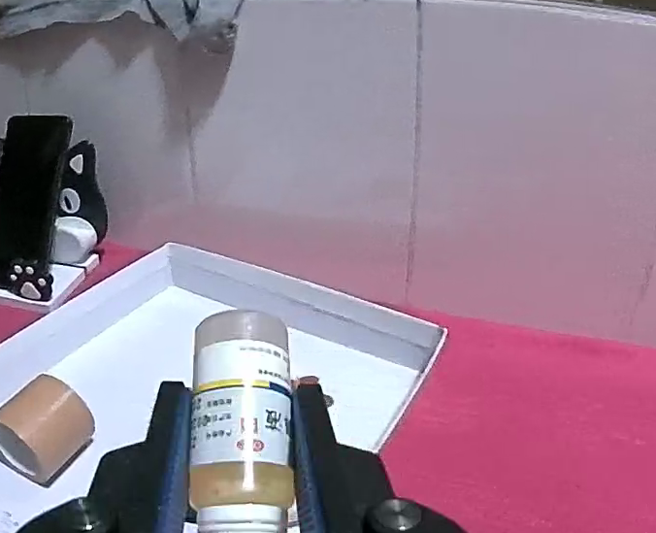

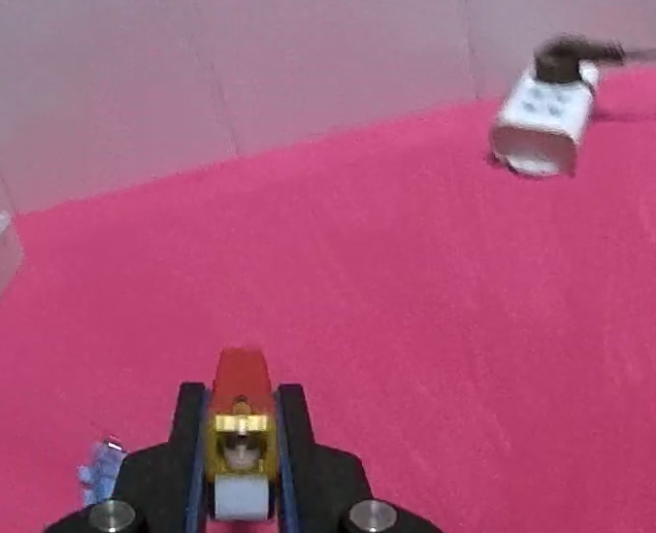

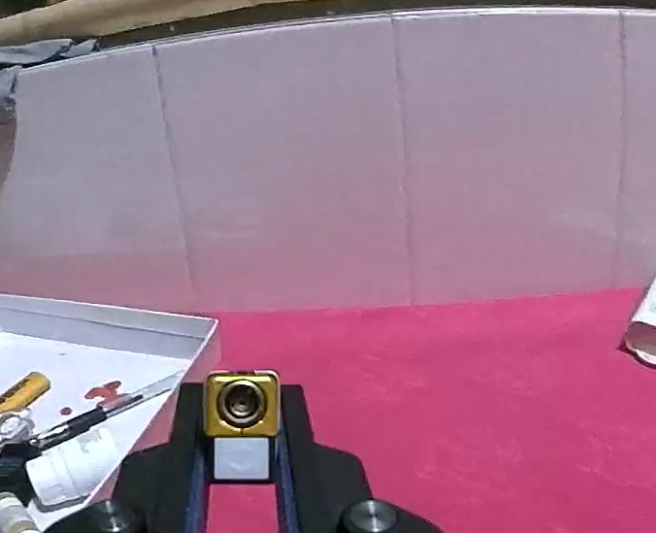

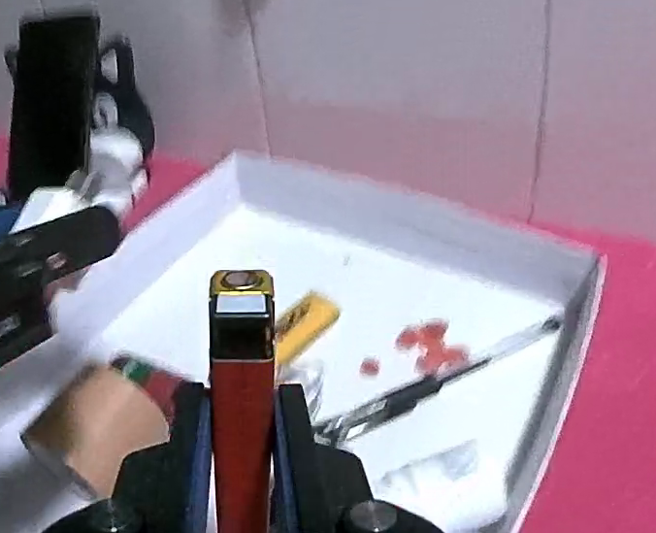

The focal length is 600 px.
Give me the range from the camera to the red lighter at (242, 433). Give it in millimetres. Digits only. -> 101
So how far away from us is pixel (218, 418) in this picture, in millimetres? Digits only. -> 100
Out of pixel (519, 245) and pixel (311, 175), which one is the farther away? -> pixel (311, 175)
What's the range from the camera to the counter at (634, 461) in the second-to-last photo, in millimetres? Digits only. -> 330
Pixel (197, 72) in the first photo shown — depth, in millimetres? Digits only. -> 475
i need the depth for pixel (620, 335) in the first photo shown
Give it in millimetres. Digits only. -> 452
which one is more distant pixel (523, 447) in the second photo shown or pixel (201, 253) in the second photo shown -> pixel (201, 253) in the second photo shown
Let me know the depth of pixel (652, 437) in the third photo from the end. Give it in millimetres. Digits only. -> 200
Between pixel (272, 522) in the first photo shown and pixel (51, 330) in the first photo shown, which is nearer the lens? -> pixel (272, 522) in the first photo shown
